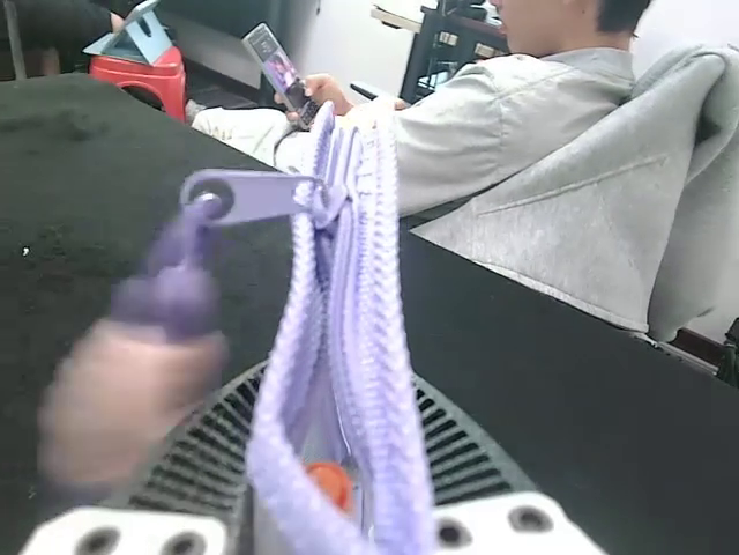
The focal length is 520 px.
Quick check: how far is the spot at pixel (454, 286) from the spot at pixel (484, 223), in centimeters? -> 17.3 centimeters.
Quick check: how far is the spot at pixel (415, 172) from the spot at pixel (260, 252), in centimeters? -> 25.8 centimeters.
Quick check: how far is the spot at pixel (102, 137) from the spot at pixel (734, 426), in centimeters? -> 60.5 centimeters.
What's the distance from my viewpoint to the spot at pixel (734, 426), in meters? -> 0.372 meters.
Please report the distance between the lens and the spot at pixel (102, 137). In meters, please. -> 0.533 meters.
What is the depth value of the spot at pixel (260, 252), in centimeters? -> 43.0 centimeters.
